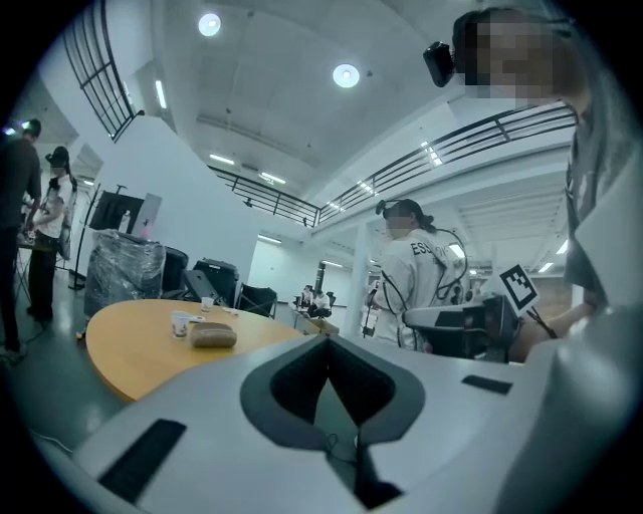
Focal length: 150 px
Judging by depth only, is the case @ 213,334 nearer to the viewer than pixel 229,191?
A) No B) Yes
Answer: B
